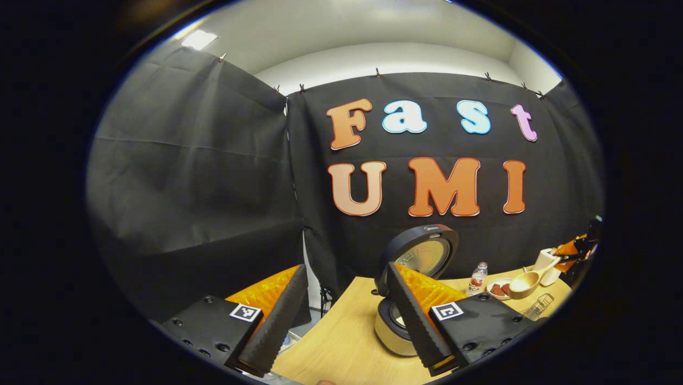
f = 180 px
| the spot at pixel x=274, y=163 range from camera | 0.926 meters |
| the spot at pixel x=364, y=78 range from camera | 0.857 meters |
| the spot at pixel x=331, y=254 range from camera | 1.085 meters |
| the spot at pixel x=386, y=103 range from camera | 0.821 meters |
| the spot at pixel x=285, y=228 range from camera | 0.921 meters |
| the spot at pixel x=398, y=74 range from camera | 0.771 meters |
